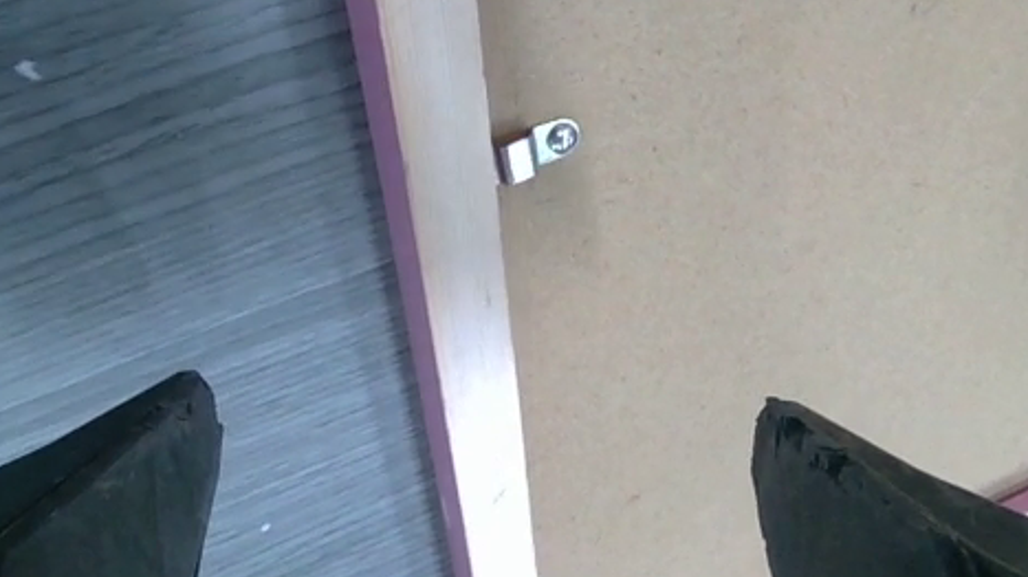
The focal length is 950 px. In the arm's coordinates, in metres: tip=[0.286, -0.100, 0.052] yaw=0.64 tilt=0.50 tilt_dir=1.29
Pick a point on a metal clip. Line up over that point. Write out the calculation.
Metal clip: pixel (551, 139)
Where the gripper would land: (432, 325)
Error right in the picture ≈ 0.027 m
Error up in the picture ≈ 0.027 m
Picture right, in the arm's axes = (cos(yaw), sin(yaw)) = (cos(0.64), sin(0.64)) = (0.802, 0.597)
Picture up, in the arm's axes = (-sin(yaw), cos(yaw)) = (-0.597, 0.802)
Move = error right × picture right + error up × picture up = 0.027 × (0.802, 0.597) + 0.027 × (-0.597, 0.802) = (0.006, 0.038) m
New position = tip + move = (0.286, -0.100) + (0.006, 0.038) = (0.292, -0.062) m
Distance to move = √(0.006² + 0.038²) = 0.038 m
Lined up before the move (within 0.02 m)? 0.038 ≥ 0.02, so no
